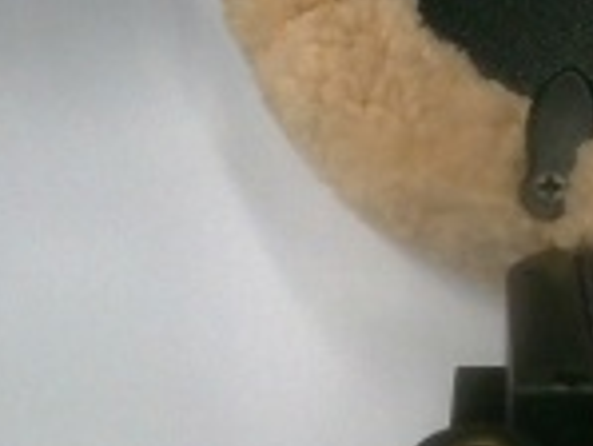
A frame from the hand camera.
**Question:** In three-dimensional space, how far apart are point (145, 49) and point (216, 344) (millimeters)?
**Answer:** approx. 57 mm

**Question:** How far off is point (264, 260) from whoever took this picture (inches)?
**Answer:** approx. 5.4 in

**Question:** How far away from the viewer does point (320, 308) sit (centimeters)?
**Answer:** approx. 13.1 cm

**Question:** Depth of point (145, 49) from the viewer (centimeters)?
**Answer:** approx. 16.1 cm

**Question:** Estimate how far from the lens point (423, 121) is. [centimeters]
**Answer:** approx. 10.0 cm

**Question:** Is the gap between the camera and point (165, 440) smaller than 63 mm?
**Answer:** no

